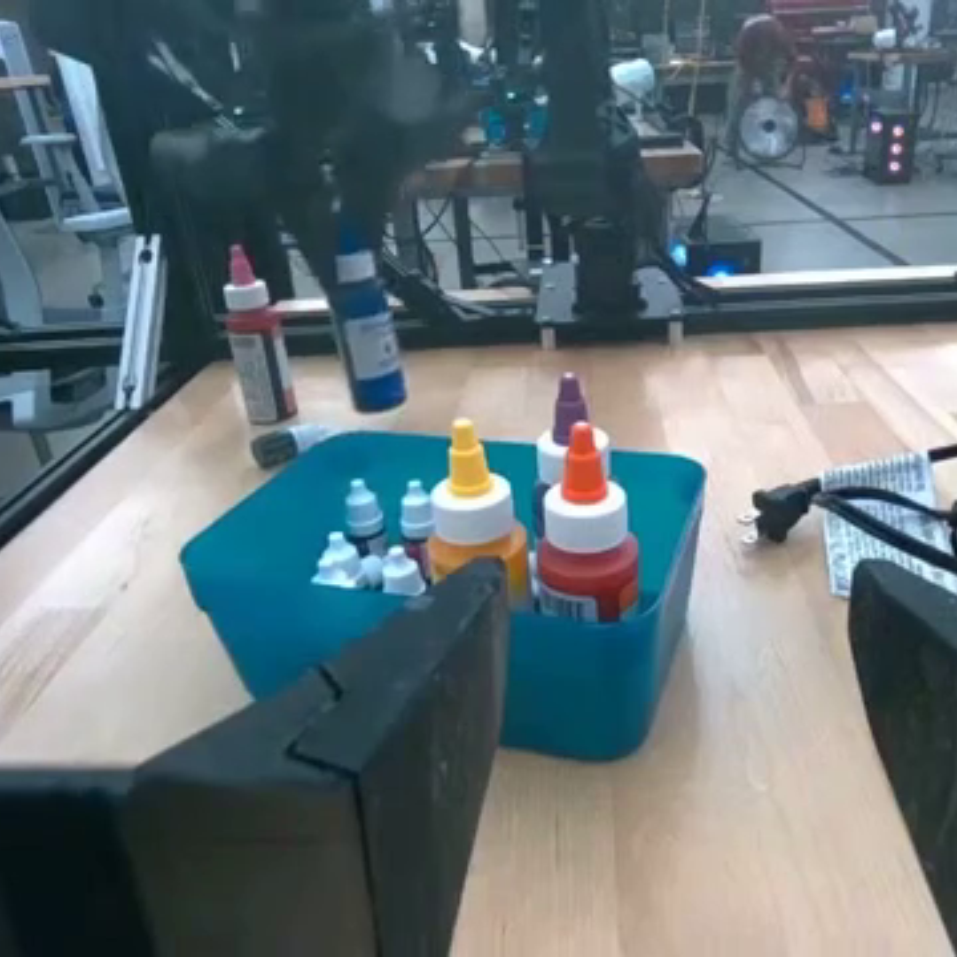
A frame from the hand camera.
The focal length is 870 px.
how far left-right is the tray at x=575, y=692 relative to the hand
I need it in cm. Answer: Close to 1.9cm to the left.
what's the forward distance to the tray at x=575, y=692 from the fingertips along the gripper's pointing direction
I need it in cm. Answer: 14.6cm from the fingertips.
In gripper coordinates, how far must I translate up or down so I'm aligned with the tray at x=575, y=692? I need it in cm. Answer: It's 10.9cm down.
